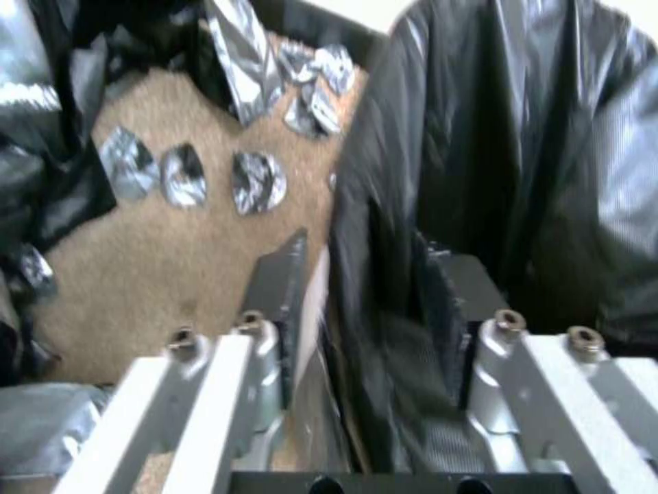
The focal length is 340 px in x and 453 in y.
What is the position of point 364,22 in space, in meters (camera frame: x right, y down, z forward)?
(0.048, -0.229, 0.455)

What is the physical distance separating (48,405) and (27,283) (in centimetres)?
10.2

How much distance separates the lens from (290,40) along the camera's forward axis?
47.2 cm

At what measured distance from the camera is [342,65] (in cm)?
48.2

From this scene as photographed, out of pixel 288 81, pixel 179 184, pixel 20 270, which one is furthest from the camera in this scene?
pixel 288 81

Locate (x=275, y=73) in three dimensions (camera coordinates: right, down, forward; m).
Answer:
(-0.060, -0.145, 0.371)

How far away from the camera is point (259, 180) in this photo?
40.3 centimetres

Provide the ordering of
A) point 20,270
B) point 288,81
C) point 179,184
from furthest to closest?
point 288,81 > point 179,184 > point 20,270

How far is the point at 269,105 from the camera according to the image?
15.15 inches

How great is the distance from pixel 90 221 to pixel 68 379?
0.117 meters

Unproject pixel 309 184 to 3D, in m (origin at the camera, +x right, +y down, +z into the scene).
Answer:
(-0.025, -0.059, 0.424)

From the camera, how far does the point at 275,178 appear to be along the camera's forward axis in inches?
16.16

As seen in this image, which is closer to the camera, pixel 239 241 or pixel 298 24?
pixel 239 241

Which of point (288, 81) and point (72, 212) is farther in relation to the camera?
point (288, 81)

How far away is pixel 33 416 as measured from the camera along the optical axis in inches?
9.92

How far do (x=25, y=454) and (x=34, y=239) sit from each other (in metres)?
0.145

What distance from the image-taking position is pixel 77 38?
0.329m

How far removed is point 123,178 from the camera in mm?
361

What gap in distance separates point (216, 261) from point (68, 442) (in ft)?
0.558

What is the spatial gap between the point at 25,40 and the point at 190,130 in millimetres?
169

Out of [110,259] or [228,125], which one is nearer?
[110,259]

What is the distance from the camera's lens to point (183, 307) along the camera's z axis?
0.345m

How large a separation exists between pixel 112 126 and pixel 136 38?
3.06 inches
